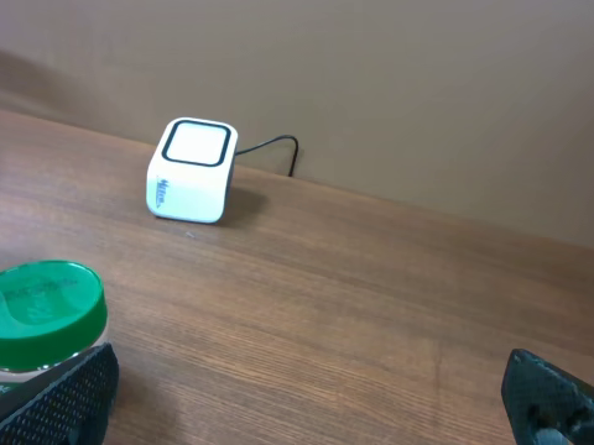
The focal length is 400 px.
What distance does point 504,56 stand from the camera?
1.614ft

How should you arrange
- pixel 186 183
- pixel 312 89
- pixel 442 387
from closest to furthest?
pixel 442 387 < pixel 186 183 < pixel 312 89

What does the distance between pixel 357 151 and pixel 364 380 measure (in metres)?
0.368

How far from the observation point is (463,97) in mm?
526

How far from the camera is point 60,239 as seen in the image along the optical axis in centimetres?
41.0

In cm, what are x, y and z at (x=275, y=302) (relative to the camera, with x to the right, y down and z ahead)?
(-2.0, 7.4, 37.5)

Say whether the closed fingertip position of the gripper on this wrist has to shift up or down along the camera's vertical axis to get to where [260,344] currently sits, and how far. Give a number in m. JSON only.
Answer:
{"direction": "down", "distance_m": 0.065}

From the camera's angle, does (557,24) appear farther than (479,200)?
No

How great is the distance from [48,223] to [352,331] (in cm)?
33.5

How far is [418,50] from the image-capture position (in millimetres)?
512

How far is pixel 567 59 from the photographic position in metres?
0.477

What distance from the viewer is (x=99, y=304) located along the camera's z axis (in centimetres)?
21.7

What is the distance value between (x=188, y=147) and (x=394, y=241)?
279 millimetres

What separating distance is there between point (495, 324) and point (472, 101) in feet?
0.973

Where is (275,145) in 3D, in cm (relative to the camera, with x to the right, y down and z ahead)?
(-3.3, -12.0, 62.4)

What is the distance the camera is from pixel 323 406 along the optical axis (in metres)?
0.286

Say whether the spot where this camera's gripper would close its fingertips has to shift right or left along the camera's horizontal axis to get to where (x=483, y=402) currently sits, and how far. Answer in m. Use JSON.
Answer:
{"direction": "right", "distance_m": 0.143}

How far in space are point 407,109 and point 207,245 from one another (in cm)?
32.9

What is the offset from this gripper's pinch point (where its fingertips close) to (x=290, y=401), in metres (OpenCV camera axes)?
(-0.008, 0.093, 0.191)

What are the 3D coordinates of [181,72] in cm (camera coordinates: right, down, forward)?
(-17.3, -22.6, 60.6)

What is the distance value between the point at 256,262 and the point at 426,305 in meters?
0.180

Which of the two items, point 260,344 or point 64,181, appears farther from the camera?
point 64,181

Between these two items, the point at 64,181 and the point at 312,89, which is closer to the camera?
the point at 64,181

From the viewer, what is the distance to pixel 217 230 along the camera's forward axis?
1.539 feet

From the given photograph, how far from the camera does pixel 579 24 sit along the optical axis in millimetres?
458

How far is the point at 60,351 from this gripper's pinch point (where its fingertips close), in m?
0.159

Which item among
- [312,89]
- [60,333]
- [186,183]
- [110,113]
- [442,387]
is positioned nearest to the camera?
[60,333]
